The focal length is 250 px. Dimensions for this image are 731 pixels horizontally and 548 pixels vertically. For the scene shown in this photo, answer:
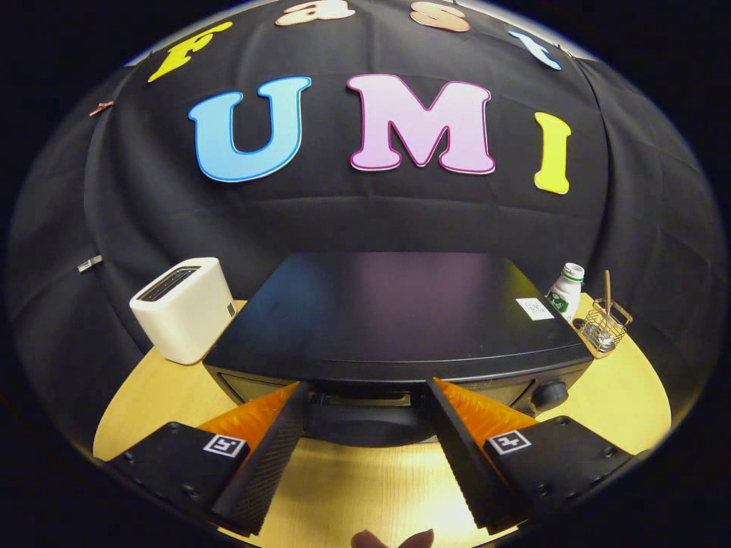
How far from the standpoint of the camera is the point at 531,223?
603mm

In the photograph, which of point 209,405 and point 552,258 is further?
point 552,258

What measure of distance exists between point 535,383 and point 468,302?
0.344 feet

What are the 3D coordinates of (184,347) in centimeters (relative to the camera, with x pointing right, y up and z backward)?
(-32.5, -14.6, -34.2)

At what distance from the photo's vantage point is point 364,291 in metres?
0.24

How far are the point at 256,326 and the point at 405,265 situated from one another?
183 millimetres

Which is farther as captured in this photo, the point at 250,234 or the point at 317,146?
the point at 250,234

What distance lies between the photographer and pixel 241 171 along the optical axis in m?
0.50

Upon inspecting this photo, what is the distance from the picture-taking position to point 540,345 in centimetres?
15.2

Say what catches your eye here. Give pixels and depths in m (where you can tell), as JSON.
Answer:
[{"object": "bottle", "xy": [566, 291], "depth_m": 0.298}, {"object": "toaster oven", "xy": [394, 320], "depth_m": 0.199}, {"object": "wooden counter", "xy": [348, 487]}, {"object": "white toaster", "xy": [183, 308], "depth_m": 0.342}, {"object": "wire basket", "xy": [604, 329]}]

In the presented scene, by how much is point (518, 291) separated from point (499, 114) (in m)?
0.59

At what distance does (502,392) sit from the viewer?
5.70 inches

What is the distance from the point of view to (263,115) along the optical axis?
0.44 meters

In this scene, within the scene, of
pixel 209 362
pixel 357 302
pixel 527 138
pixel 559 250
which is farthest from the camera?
pixel 559 250

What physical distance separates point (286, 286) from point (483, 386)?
21.6cm

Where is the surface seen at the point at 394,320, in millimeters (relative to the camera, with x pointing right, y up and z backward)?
(23, -43, -198)

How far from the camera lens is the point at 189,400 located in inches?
11.10

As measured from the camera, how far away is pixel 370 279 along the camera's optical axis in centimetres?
26.5
